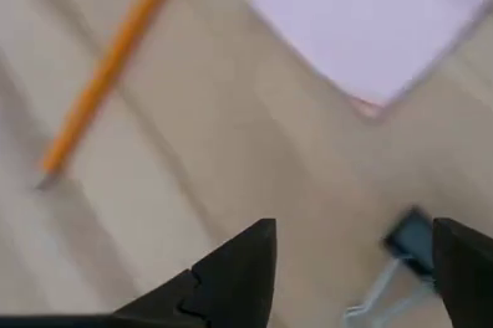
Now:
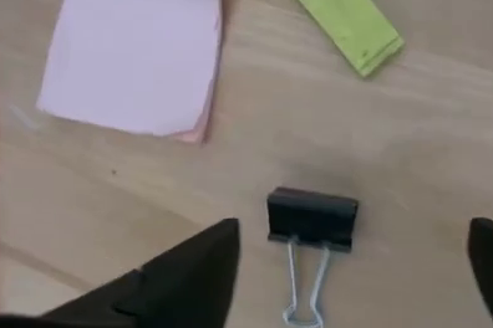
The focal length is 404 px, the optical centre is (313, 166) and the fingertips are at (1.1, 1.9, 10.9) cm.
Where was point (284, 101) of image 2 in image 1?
[471, 135]
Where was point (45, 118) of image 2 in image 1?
[238, 3]
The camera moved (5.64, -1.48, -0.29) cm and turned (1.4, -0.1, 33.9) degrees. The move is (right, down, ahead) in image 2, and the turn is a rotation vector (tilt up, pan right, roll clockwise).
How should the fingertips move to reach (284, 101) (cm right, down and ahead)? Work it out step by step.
Same point in image 1: (471, 135)
Lens distortion: small
Corrected for the turn = (471, 135) rotated by (-1.4, 0.1, -33.9) degrees = (430, 62)
Parallax in x = 430 - 284 = 146 px
Pixels from centre = 430 - 313 = 117 px
Depth = (focal length * move right - pixels from centre * move ahead) / parallax = (404 * 5.64 - 117 * (-0.29)) / 146 = (2278.56 - (-33.93)) / 146 = 2312.49 / 146 = 15.8 cm
Right of the camera = (x - centre x) * depth / focal length = (284 - 313) * 15.8 / 404 = -1.1 cm
Down from the camera = (y - centre y) * depth / focal length = (101 - 166) * 15.8 / 404 = -2.5 cm
From the fingertips = (right, down, depth) - fingertips = (-1.1, -2.5, 15.8) - (1.1, 1.9, 10.9) = (-2.2, -4.4, 4.9) cm
Between the fingers? no
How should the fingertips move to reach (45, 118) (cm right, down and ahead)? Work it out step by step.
Same point in image 1: (238, 3)
Lens distortion: small
Corrected for the turn = (238, 3) rotated by (-1.4, 0.1, -33.9) degrees = (165, 82)
Parallax in x = 165 - 45 = 120 px
Pixels from centre = 165 - 313 = -148 px
Depth = (focal length * move right - pixels from centre * move ahead) / parallax = (404 * 5.64 - (-148) * (-0.29)) / 120 = (2278.56 - 42.92) / 120 = 2235.64 / 120 = 18.6 cm
Right of the camera ≈ -12.5 cm
Down from the camera ≈ -2.2 cm
From the fingertips = (right, down, depth) - fingertips = (-12.5, -2.2, 18.6) - (1.1, 1.9, 10.9) = (-13.6, -4.1, 7.7) cm
Between the fingers? no
